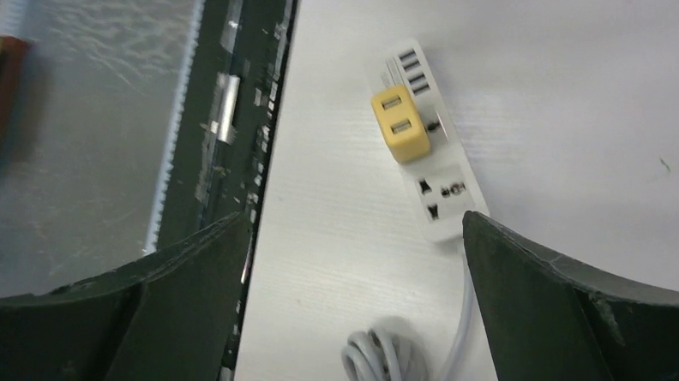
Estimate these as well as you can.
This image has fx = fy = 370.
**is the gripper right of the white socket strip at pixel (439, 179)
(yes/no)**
no

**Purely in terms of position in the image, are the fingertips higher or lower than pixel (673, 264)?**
higher

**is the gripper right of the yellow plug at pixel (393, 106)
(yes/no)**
no

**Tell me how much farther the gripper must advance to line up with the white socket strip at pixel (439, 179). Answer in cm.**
8.5 cm

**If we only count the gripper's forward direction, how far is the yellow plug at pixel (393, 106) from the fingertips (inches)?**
4.1 in

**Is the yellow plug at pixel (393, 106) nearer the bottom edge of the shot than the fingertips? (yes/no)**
no

